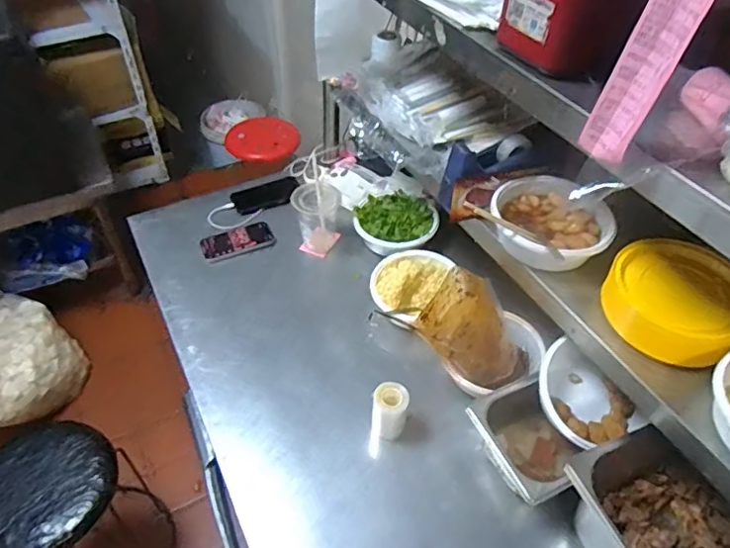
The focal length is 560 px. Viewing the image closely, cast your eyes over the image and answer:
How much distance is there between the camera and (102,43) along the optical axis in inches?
85.97

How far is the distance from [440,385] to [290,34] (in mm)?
1979

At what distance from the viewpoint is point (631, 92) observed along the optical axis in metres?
0.54

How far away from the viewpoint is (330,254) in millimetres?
1156

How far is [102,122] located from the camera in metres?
2.36

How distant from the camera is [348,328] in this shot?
1.04 m

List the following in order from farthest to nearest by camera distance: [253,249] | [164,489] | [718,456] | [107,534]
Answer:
[164,489]
[107,534]
[253,249]
[718,456]

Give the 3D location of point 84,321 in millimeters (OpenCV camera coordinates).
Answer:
(-1052, 180, 2109)

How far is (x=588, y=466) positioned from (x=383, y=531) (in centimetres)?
29.9

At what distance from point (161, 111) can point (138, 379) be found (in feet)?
4.01

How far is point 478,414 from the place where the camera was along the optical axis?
80.4cm

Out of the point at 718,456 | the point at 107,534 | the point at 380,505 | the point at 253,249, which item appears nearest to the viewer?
the point at 718,456

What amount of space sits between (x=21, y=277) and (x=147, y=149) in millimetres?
1011

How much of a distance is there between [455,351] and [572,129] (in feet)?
1.20

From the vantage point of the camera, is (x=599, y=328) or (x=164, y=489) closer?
(x=599, y=328)

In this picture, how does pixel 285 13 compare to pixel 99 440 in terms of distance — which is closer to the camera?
pixel 99 440

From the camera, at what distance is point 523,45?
682mm

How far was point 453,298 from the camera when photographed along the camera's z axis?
0.93 metres

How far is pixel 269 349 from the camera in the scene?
1.01 m

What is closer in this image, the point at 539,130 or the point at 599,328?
the point at 599,328

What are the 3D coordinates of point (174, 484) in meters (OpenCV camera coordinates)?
(-0.563, 0.622, 1.664)

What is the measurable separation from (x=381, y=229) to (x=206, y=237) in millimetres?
370

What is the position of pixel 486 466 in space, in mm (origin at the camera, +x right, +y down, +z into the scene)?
(185, 293, 857)
